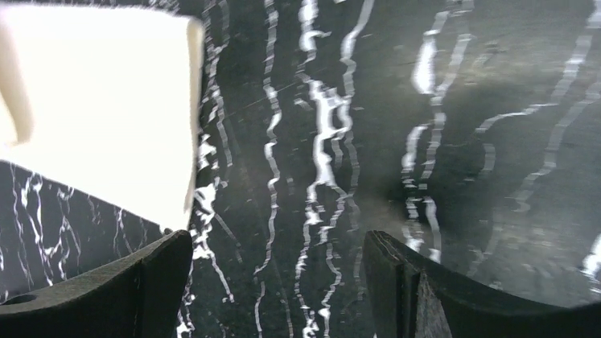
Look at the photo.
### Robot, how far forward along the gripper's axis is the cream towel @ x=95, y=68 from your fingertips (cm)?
18.1 centimeters forward.

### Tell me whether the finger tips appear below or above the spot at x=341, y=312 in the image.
The finger tips appear above the spot at x=341, y=312 in the image.

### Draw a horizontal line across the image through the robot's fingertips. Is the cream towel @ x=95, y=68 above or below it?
In the image, the cream towel @ x=95, y=68 is above the robot's fingertips.

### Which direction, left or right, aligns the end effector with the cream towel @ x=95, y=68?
The answer is left.

